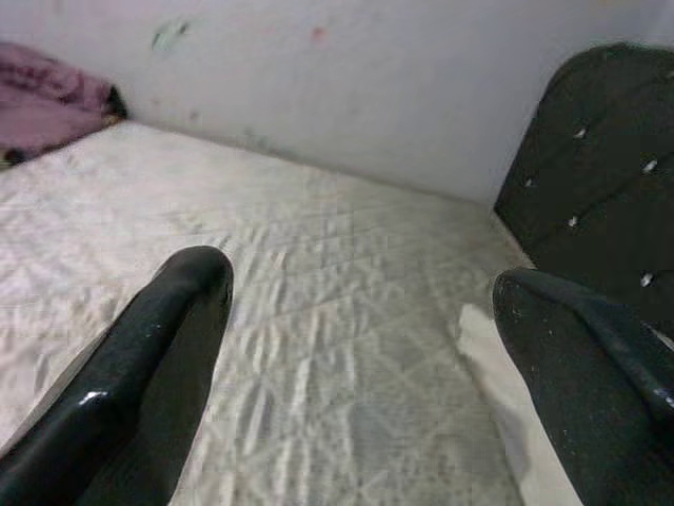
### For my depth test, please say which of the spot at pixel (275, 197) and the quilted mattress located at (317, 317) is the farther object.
Ranking the spot at pixel (275, 197) and the quilted mattress located at (317, 317) by depth, the farther comes out as the spot at pixel (275, 197).

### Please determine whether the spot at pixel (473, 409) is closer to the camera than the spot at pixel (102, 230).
yes

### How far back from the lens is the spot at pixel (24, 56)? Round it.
The z-distance from the camera to the spot at pixel (24, 56) is 50 inches.

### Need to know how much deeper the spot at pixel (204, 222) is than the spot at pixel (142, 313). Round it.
From the camera, the spot at pixel (204, 222) is more distant than the spot at pixel (142, 313) by 34 inches.

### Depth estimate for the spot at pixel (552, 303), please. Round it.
The z-distance from the camera to the spot at pixel (552, 303) is 3 inches.

